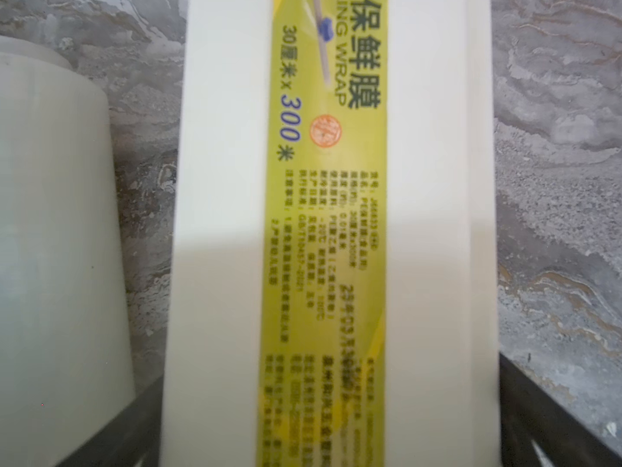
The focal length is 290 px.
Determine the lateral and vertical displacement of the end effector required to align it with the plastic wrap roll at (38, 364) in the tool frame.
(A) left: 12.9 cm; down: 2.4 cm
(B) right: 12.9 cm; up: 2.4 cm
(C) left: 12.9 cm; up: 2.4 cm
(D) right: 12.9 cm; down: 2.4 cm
(A) left: 12.9 cm; down: 2.4 cm
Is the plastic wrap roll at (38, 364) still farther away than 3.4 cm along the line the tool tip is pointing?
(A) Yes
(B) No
(B) No
